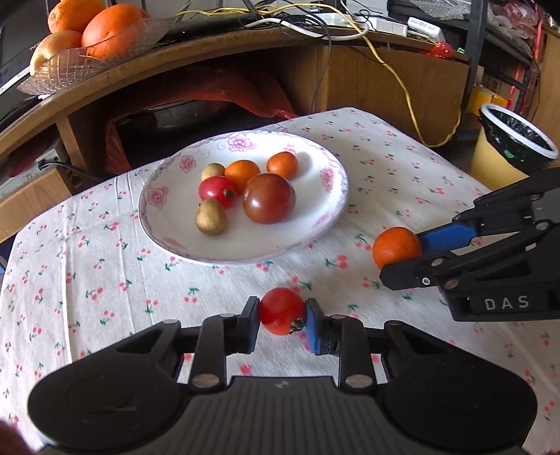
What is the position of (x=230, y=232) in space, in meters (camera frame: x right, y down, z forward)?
(-0.042, -0.008, 0.209)

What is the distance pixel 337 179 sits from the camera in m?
0.215

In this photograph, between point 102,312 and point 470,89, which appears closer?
point 102,312

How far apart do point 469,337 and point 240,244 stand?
190mm

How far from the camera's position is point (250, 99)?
1.272 feet

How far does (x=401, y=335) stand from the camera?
8.2 cm

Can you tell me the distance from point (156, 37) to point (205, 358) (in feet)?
1.219

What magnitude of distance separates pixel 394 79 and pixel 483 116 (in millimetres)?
309

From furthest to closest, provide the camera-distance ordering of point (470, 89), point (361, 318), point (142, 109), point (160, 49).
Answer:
point (470, 89)
point (142, 109)
point (160, 49)
point (361, 318)

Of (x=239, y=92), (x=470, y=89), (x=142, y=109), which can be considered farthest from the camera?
(x=470, y=89)

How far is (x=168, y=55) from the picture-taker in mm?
231

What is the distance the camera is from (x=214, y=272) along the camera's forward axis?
0.191 m

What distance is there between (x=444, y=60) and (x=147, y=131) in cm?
62.4

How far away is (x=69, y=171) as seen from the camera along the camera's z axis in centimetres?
24.7

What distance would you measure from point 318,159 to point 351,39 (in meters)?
0.266

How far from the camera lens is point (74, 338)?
0.144 metres

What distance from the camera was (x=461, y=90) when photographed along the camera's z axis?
0.458m

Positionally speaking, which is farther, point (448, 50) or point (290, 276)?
point (448, 50)

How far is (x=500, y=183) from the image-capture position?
0.480 m

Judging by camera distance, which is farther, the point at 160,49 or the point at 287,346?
the point at 160,49

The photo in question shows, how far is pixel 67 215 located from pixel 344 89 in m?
0.460

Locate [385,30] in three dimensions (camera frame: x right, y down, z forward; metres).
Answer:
(0.234, -0.475, 0.402)

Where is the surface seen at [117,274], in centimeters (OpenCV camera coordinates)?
(-13.7, 2.7, 18.7)
